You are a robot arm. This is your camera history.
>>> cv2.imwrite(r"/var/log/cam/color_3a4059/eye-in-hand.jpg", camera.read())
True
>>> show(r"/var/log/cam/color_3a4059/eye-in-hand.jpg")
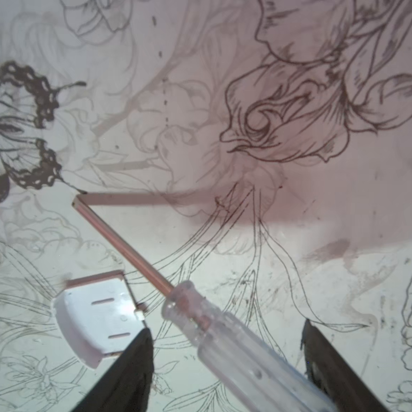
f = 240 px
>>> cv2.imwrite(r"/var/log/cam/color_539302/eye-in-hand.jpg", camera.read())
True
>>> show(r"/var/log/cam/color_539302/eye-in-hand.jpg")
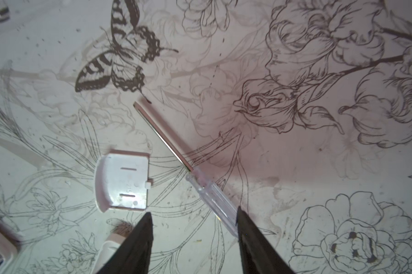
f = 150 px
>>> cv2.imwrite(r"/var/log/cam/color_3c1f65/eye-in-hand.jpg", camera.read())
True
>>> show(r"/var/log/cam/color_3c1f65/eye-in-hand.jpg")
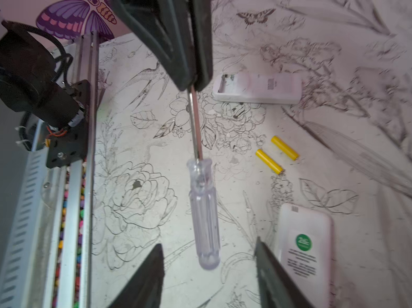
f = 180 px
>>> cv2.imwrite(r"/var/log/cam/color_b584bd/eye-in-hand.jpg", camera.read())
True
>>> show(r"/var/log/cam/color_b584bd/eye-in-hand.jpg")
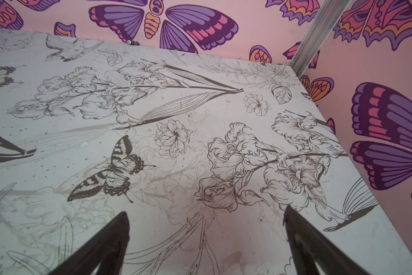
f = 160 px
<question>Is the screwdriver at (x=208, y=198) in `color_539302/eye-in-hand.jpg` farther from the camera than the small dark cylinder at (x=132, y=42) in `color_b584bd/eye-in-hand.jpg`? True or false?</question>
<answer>false</answer>
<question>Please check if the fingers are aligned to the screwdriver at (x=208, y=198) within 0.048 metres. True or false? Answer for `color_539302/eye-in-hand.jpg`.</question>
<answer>true</answer>
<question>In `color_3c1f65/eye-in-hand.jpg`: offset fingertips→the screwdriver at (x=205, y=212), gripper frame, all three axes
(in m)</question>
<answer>left: 0.001, up: 0.009, forward: 0.020</answer>
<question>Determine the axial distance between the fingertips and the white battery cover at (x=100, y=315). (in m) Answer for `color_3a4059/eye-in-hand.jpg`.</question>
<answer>0.035</answer>
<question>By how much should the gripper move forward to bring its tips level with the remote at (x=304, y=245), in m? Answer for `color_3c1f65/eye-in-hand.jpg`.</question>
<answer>0.065</answer>
